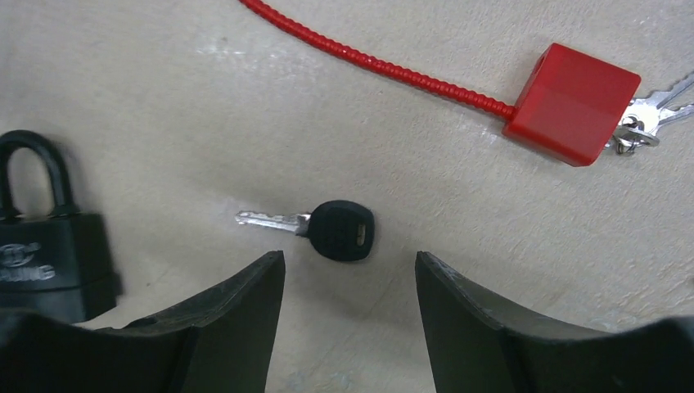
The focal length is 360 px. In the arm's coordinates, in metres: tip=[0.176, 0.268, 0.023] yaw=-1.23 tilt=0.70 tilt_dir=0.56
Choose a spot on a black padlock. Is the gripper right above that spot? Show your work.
Black padlock: pixel (56, 264)
Spot straight below the gripper: (352, 259)
Offset right in the picture ≈ -0.128 m
Offset up in the picture ≈ -0.003 m
Picture right, in the arm's axes = (cos(yaw), sin(yaw)) = (cos(-1.23), sin(-1.23)) = (0.334, -0.942)
Picture up, in the arm's axes = (-sin(yaw), cos(yaw)) = (0.942, 0.334)
Move = offset right × picture right + offset up × picture up = -0.128 × (0.334, -0.942) + (-0.003) × (0.942, 0.334) = (-0.046, 0.120) m
Goal = tip + move = (0.176, 0.268) + (-0.046, 0.120) = (0.130, 0.388) m
Length of the move = √((-0.046)² + 0.120²) = 0.129 m
Lined up (within 0.02 m)? 0.129 ≥ 0.02, so no
